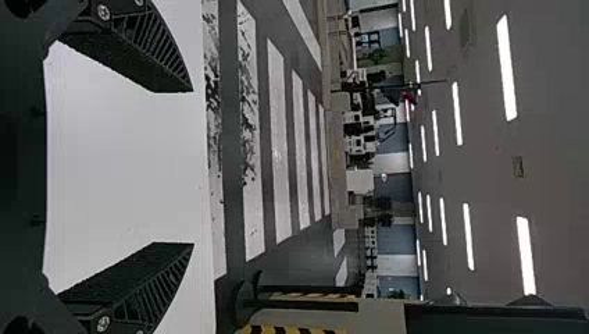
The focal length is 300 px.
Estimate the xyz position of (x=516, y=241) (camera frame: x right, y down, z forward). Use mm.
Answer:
(2720, 950, 3752)

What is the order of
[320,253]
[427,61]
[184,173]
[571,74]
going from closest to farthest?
[184,173]
[571,74]
[320,253]
[427,61]

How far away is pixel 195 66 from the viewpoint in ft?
2.022

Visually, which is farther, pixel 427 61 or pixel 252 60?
pixel 427 61

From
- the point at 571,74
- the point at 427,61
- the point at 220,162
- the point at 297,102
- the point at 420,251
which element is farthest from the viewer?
the point at 420,251

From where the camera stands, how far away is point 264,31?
3259 mm

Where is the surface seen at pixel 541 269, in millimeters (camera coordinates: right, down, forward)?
(2562, 1098, 3169)

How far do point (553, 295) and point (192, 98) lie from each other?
3.898 m

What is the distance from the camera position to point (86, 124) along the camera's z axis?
38.2 centimetres

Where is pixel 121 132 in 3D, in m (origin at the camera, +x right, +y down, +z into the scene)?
(-0.256, -0.047, 0.432)

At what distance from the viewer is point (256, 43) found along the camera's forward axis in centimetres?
299.2

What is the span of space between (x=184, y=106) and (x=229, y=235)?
5.918 ft

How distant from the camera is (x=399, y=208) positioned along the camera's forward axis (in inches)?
570.20

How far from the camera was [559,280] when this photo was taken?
2.858 m

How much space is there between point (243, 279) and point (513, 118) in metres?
3.561

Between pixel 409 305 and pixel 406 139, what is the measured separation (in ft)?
45.592

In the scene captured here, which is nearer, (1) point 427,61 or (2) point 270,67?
(2) point 270,67

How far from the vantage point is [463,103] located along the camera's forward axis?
5655 millimetres

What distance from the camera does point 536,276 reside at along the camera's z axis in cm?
326.3

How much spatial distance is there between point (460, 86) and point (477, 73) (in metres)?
0.981

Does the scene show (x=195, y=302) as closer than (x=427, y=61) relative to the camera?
Yes

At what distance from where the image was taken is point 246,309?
231.9 centimetres

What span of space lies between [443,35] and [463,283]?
543.1 cm
